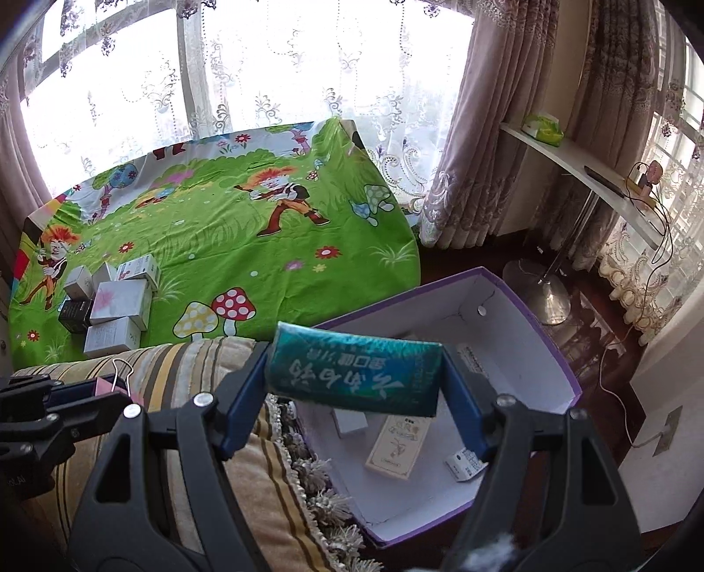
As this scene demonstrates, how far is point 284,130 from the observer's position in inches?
26.37

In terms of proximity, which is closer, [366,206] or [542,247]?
[366,206]

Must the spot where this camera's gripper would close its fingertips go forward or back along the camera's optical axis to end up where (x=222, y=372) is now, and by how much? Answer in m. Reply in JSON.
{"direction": "forward", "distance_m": 0.068}

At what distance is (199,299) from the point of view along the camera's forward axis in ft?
1.031

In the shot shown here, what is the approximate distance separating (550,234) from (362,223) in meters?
1.443

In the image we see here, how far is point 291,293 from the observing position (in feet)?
1.083

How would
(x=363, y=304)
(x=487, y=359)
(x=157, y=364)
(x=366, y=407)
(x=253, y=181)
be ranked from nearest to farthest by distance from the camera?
1. (x=366, y=407)
2. (x=157, y=364)
3. (x=363, y=304)
4. (x=487, y=359)
5. (x=253, y=181)

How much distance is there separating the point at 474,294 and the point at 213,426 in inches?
16.04

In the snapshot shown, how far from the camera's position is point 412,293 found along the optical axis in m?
0.333

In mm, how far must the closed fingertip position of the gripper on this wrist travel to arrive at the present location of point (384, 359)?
33

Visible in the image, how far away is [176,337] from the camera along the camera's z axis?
273 mm

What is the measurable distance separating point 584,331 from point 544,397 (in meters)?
1.263

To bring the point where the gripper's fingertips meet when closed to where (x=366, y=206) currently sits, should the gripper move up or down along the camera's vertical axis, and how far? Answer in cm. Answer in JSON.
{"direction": "up", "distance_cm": 14.6}

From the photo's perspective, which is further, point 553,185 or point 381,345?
point 553,185

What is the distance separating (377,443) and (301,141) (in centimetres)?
68.7

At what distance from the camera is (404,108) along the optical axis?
79.9 cm

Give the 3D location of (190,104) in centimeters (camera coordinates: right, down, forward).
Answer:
(-50.0, -51.1, 58.3)

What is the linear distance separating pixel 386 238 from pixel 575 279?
156.3 centimetres

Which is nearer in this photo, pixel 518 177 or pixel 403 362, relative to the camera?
pixel 403 362

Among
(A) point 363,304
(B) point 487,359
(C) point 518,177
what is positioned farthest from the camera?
(C) point 518,177

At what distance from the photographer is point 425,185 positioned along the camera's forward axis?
3.728 feet

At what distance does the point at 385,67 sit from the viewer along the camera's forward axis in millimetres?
691

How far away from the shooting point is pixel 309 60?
23.95 inches

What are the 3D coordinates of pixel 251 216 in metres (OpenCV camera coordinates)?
(-0.183, -0.100, 0.444)

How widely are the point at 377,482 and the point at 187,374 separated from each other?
0.250m

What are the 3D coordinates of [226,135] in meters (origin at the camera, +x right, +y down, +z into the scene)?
(-0.371, -0.395, 0.638)

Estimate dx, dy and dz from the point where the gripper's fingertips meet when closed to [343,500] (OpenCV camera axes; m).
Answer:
(-0.011, 0.137, 0.024)
